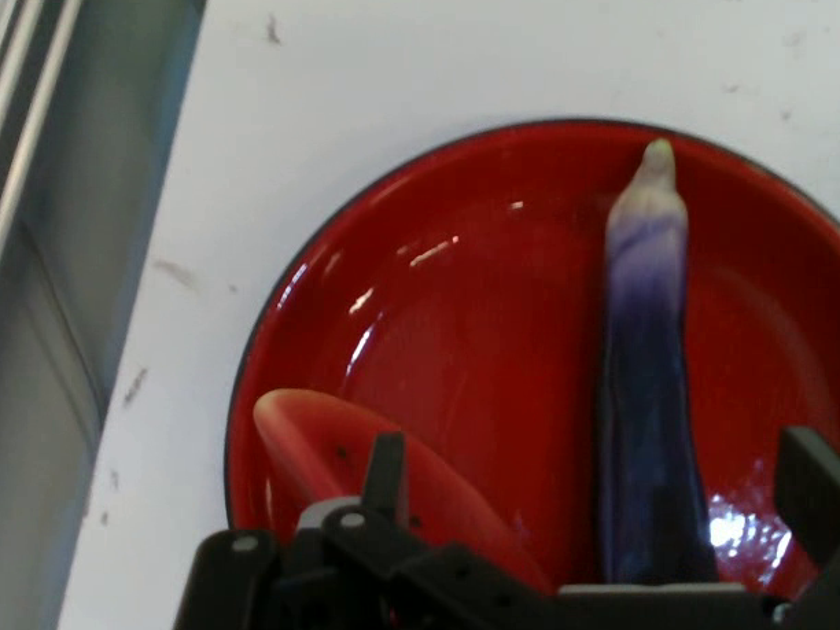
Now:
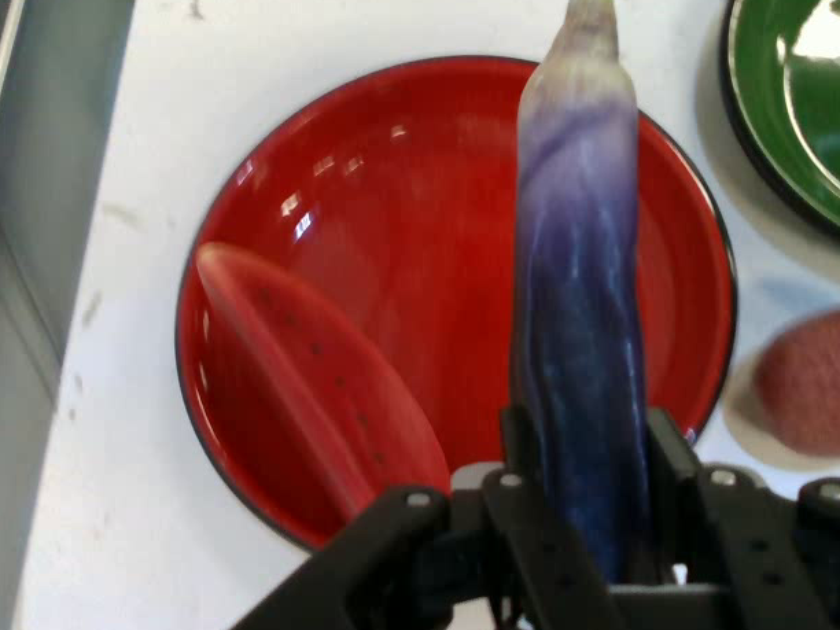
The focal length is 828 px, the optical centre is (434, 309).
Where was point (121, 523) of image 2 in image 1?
out of view
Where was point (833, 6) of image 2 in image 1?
out of view
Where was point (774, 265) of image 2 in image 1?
out of view
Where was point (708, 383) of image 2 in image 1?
out of view
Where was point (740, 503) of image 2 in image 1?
on the gripper
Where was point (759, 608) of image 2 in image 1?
on the gripper
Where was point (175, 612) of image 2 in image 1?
out of view
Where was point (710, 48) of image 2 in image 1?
out of view
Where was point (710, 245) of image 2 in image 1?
out of view
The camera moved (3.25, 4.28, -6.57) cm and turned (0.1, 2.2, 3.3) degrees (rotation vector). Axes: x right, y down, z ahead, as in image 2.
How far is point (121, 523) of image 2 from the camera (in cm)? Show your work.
Match in image 1: out of view, so can't triangulate
Estimated depth ≈ 39.1 cm
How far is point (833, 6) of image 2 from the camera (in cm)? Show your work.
Match in image 1: out of view, so can't triangulate
Estimated depth ≈ 40.8 cm
